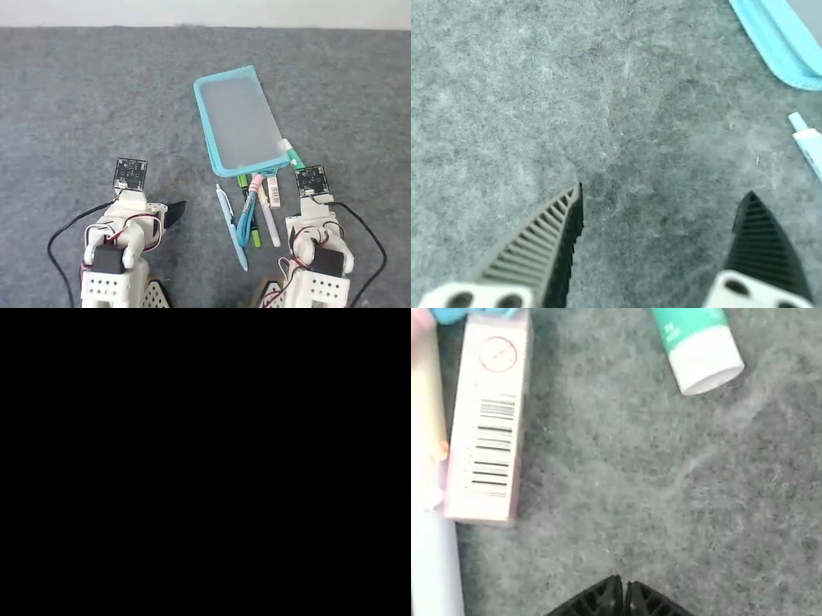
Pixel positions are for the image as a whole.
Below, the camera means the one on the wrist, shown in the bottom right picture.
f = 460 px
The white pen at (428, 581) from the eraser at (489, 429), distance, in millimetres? 48 mm
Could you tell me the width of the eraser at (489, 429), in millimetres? 20 mm
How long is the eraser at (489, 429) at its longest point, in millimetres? 64 mm
